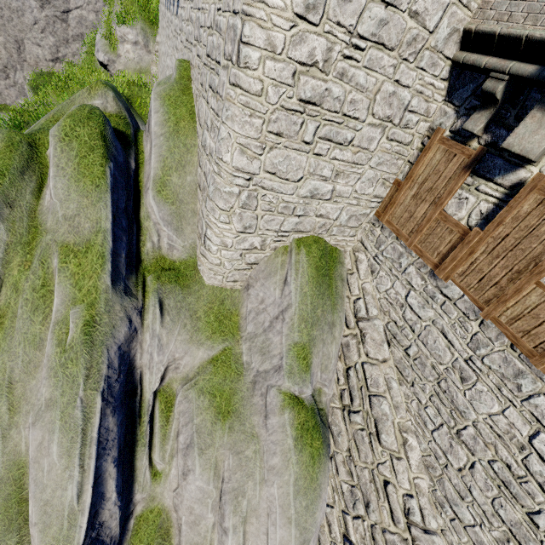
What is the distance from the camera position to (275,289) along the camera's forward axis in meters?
6.58

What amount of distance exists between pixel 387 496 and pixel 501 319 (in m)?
4.90

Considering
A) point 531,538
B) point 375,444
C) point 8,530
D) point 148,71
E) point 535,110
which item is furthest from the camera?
point 148,71

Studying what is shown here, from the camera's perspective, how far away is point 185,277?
687 cm

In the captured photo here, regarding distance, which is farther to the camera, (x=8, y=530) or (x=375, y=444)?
(x=375, y=444)

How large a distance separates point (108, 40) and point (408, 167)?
78.1 feet

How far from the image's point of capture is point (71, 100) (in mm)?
7113

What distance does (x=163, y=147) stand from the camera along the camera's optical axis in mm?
6832

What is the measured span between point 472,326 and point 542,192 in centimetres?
243

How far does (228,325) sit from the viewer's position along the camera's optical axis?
6984 mm

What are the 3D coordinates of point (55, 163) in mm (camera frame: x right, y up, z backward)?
(-4511, 2260, -5672)

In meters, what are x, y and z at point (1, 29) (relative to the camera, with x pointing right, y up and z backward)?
(-26.59, 23.84, -26.72)

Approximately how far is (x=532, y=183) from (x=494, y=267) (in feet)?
4.58

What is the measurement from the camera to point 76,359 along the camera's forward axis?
4.94 metres

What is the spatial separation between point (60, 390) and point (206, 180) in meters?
4.87

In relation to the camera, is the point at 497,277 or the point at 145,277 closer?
the point at 497,277

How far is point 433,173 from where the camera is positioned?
5.65 m

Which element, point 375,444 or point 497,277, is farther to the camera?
point 375,444

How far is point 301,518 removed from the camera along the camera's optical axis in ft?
18.9

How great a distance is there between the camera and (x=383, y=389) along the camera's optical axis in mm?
6598

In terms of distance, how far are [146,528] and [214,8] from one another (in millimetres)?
11512

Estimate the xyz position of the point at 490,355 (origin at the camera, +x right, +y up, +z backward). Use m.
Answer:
(3.82, -1.45, -4.77)

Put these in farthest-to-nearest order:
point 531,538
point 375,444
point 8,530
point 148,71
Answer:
1. point 148,71
2. point 375,444
3. point 8,530
4. point 531,538
